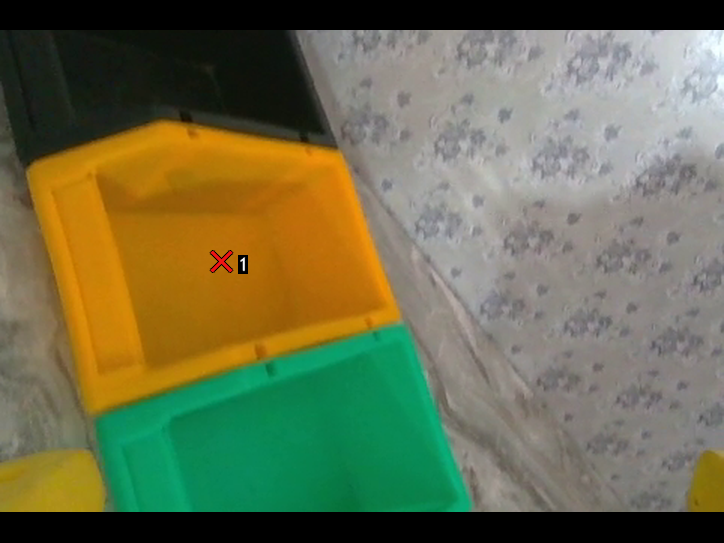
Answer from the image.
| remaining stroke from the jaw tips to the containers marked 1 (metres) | 0.273 |
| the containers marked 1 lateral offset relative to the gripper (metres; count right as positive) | -0.110 |
